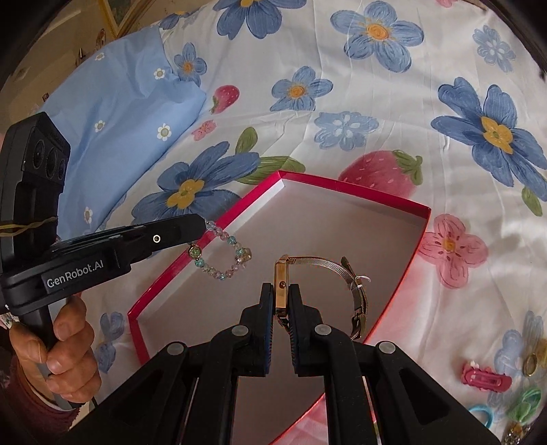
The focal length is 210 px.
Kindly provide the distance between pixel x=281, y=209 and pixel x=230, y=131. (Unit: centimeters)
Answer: 28.5
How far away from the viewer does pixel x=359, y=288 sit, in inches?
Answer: 4.7
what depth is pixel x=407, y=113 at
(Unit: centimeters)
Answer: 27.8
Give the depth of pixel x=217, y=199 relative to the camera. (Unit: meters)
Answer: 0.311
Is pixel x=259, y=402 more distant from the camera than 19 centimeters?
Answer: No
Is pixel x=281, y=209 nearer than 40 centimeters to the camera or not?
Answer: Yes
